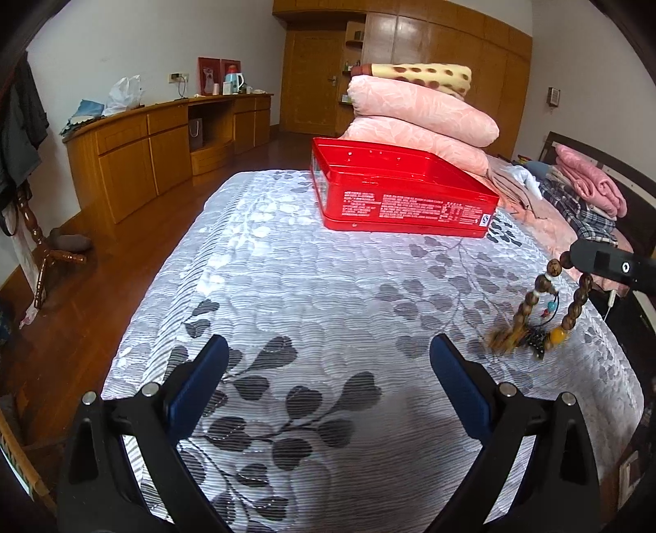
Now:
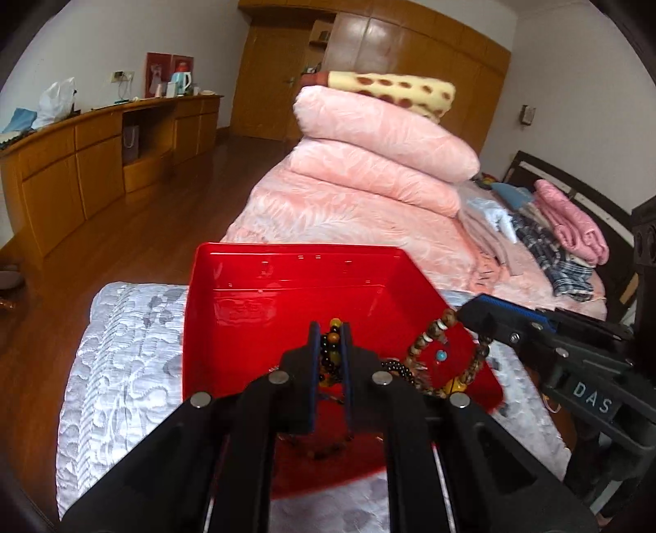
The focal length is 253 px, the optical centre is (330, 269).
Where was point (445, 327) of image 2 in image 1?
moved
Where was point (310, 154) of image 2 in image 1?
[364, 126]
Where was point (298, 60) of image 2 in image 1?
[337, 59]
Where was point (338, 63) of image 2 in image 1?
[376, 59]
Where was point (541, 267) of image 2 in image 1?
[567, 219]
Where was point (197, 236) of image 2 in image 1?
hidden
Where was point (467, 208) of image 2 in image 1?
[496, 169]
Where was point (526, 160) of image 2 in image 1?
[557, 140]
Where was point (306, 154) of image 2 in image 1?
[361, 127]
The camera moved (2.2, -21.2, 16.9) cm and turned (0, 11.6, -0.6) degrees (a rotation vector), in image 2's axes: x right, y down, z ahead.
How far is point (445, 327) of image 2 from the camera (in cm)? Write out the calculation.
In image 1: it moved, so can't triangulate
Estimated depth: about 14.6 cm
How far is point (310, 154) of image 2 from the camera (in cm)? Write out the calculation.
In image 1: (364, 126)
Lens distortion: too large to triangulate
Estimated depth: about 75.9 cm
